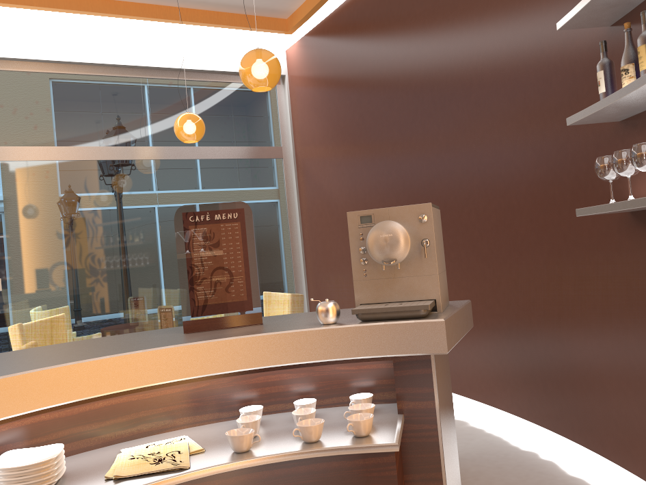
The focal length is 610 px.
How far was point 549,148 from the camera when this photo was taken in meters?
3.48

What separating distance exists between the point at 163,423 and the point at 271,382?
35 centimetres

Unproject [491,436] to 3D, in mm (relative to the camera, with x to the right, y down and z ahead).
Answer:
(1124, 1288, 4052)

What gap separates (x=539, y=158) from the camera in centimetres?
359

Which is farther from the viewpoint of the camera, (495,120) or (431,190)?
(431,190)

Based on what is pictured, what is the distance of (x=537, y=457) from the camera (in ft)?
11.8

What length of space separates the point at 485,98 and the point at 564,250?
127 cm

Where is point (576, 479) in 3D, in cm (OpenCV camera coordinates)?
(134, 125, 323)

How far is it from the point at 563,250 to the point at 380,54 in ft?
9.37

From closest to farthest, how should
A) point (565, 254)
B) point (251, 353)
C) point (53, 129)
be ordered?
1. point (251, 353)
2. point (565, 254)
3. point (53, 129)

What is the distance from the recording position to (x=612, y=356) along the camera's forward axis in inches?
121

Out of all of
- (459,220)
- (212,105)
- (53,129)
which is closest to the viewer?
(459,220)

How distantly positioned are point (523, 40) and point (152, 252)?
440 centimetres

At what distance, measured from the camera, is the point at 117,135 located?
6.43 meters

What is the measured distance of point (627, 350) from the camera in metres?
2.93

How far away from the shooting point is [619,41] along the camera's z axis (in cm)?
275

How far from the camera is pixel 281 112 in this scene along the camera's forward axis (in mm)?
7347

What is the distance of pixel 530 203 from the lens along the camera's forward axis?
3.73 m

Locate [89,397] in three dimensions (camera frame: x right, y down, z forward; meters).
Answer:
(-0.60, 0.40, 1.56)

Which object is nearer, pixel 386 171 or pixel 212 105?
pixel 386 171

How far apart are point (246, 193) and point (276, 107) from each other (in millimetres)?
1149

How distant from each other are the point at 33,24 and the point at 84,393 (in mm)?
5638

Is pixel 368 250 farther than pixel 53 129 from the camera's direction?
No
